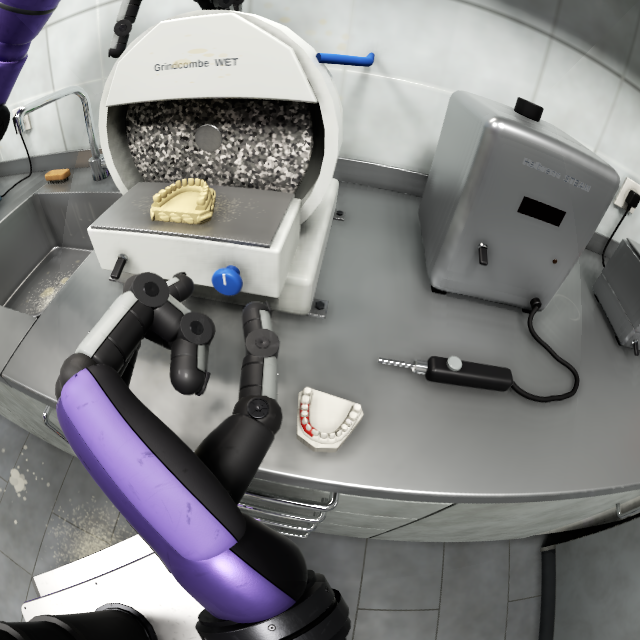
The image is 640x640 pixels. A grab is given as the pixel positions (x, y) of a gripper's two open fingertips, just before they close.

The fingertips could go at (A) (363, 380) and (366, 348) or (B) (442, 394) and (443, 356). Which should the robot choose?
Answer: B

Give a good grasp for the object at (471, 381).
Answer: [[437, 350], [454, 401]]

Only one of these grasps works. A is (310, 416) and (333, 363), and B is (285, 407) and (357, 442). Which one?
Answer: B

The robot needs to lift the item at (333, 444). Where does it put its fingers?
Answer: [[285, 413], [367, 434]]

